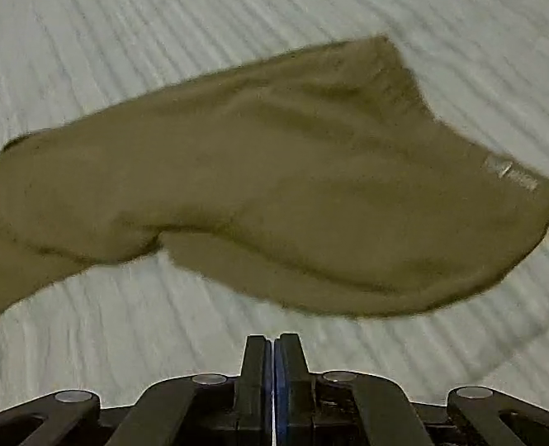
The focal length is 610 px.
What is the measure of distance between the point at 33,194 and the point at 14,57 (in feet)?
0.959

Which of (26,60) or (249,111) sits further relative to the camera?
(26,60)

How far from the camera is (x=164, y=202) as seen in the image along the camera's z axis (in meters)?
0.543

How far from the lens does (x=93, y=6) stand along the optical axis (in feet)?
2.516

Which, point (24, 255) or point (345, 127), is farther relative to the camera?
point (24, 255)

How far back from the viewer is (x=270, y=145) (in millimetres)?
529

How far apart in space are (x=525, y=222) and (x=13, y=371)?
47.0 cm

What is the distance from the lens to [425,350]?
15.92 inches

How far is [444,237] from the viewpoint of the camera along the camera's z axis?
1.392ft

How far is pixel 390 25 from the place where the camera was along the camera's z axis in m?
0.560

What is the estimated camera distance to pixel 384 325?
42.5 centimetres

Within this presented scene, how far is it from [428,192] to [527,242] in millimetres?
84

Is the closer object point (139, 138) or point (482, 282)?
point (482, 282)

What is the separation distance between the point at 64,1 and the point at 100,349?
534mm

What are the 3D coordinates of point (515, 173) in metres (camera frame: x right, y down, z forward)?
(0.173, -0.034, 0.420)

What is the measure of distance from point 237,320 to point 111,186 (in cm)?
19.7

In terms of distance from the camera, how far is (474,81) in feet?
1.629

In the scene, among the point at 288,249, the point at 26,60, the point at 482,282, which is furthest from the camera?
the point at 26,60

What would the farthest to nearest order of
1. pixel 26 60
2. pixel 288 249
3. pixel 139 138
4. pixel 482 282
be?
1. pixel 26 60
2. pixel 139 138
3. pixel 288 249
4. pixel 482 282

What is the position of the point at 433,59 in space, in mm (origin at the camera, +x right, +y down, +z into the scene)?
(142, -145, 525)

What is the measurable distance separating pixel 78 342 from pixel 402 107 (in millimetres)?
351

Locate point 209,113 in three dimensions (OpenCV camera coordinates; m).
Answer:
(-0.062, -0.104, 0.578)

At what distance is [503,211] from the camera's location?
1.355 feet
